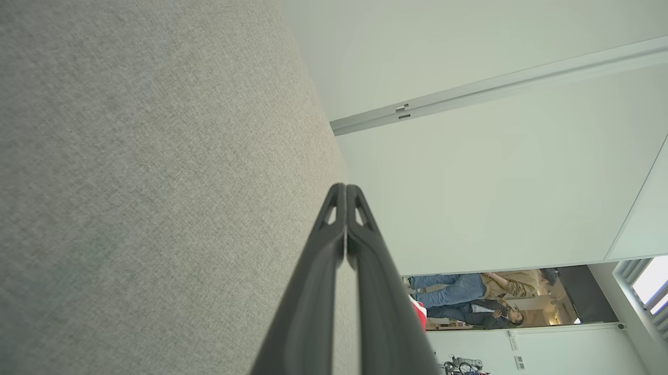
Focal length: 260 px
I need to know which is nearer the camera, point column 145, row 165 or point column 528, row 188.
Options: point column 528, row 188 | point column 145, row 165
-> point column 145, row 165
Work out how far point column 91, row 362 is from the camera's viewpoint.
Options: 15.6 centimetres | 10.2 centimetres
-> 10.2 centimetres
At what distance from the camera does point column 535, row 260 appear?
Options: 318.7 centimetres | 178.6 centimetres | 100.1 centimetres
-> 100.1 centimetres
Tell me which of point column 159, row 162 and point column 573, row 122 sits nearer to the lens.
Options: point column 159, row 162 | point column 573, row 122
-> point column 159, row 162
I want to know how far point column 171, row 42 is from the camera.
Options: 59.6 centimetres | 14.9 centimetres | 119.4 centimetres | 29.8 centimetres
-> 14.9 centimetres
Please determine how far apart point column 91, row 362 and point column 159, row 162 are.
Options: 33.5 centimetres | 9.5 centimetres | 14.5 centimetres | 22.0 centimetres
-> 9.5 centimetres
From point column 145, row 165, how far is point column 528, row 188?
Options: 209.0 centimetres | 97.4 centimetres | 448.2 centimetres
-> 97.4 centimetres
